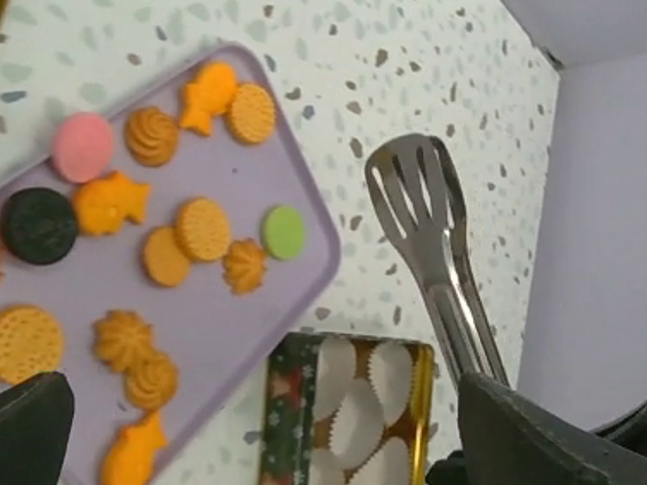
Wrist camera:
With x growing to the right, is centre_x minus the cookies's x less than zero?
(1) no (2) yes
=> 1
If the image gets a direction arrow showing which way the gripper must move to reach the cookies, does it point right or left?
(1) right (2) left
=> 2
